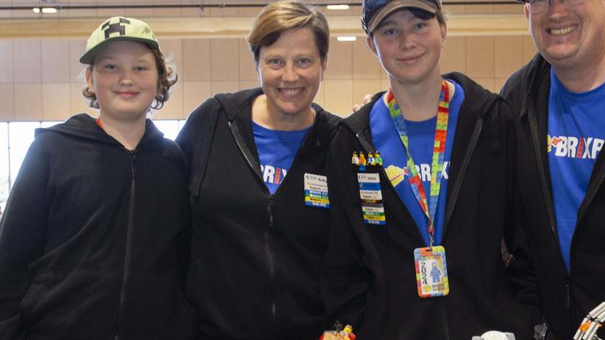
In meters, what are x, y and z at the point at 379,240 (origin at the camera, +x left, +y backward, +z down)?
(-0.28, -2.68, 0.25)

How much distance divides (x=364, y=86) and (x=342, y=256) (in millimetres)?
18087

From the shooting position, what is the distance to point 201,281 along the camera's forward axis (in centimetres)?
289

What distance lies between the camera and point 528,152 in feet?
8.65

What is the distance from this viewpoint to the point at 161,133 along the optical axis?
10.2ft

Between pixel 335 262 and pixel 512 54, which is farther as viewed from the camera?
pixel 512 54

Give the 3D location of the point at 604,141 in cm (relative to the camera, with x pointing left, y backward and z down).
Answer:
(-103, -248, -10)

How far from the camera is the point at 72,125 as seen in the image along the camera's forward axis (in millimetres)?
2882

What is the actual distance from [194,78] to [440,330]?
1930cm

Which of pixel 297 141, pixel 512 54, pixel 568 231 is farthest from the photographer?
pixel 512 54

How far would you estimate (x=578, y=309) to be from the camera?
248 cm

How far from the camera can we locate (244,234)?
2.81 m

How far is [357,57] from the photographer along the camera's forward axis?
67.4ft

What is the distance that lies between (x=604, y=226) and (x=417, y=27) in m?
0.93

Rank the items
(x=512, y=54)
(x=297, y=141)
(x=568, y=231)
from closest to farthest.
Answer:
(x=568, y=231)
(x=297, y=141)
(x=512, y=54)

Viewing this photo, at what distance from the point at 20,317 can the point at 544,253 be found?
1867 millimetres

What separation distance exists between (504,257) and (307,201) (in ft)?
2.53

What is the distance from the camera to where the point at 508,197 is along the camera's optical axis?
2.67 m

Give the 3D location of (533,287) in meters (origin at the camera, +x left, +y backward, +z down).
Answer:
(-0.83, -2.63, 0.43)

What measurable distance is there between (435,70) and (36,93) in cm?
2090

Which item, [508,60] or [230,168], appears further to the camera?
[508,60]

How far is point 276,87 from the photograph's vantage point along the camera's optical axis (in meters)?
2.80

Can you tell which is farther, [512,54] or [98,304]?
[512,54]
